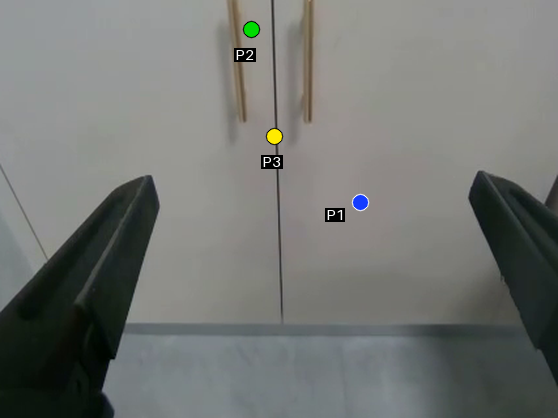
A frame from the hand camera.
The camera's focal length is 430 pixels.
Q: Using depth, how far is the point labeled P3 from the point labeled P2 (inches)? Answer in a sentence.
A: The estimated distance from the point labeled P2 to the point labeled P3 is 5.5 inches.
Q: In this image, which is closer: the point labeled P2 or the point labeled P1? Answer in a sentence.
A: Of the point labeled P2 and the point labeled P1, the lower depth value goes to the point labeled P2.
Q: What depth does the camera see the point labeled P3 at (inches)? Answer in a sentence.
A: The distance between the lens and the point labeled P3 is 22.3 inches.
